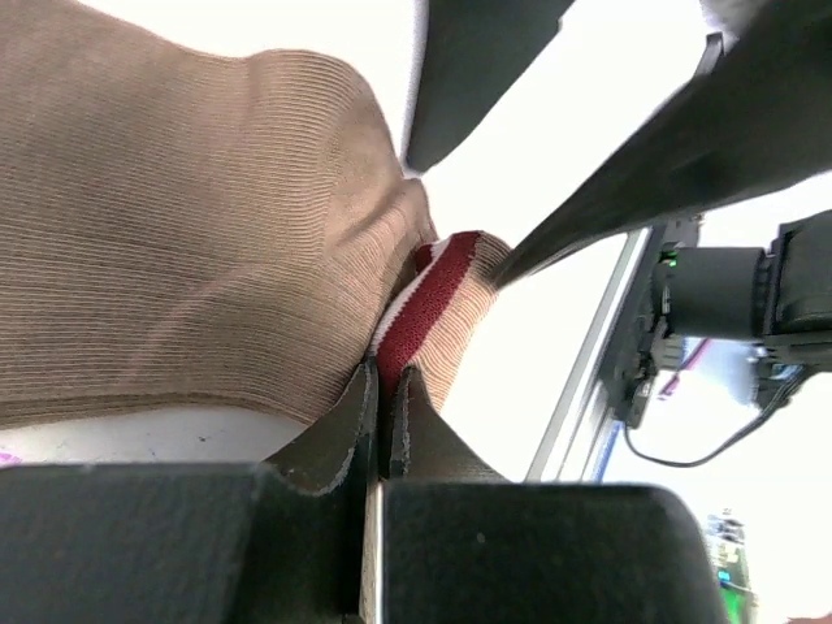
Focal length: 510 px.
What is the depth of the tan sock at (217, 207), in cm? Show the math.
Real span ≈ 8.3 cm
Endpoints: (217, 57), (217, 404)
Span in pixels = 404 - 57 = 347 px
Depth = focal length × real span / span in pixels = 510 × 8.3 / 347 = 12.2 cm
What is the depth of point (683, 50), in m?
0.405
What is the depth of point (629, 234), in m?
0.342
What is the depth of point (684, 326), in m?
0.343
